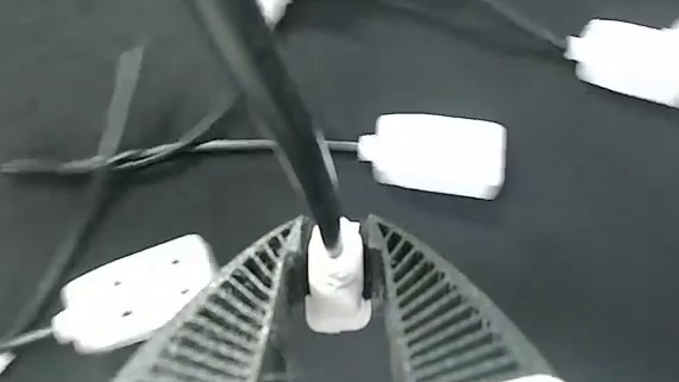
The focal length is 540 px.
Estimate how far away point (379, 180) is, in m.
0.237
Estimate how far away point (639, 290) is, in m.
0.232
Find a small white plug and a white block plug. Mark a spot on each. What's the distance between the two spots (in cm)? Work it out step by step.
Small white plug: at (333, 293), depth ~ 12.2 cm
White block plug: at (433, 155), depth ~ 22.6 cm
Difference in the image plane ~ 4.7 cm
Depth difference = 22.6 - 12.2 = 10.4 cm
Distance = sqrt(difference in the image plane**2 + depth difference**2) = sqrt(4.7**2 + 10.4**2) = 11.4 cm
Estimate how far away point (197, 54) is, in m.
0.258
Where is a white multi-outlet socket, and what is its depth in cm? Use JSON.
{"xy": [132, 293], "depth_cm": 20.0}
